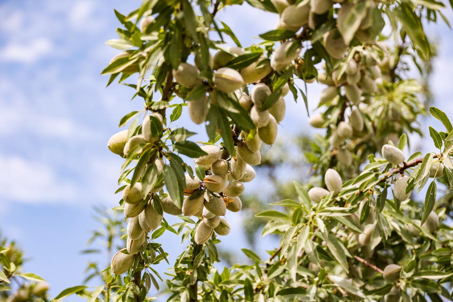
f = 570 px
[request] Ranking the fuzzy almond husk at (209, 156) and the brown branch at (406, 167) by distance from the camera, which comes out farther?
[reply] the brown branch
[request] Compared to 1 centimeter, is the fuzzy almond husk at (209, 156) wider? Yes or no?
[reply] yes
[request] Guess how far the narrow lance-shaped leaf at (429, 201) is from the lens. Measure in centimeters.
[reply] 81.8 centimeters
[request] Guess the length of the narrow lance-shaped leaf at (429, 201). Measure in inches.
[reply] 2.6 inches
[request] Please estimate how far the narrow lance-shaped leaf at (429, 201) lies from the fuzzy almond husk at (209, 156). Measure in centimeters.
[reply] 32.6 centimeters
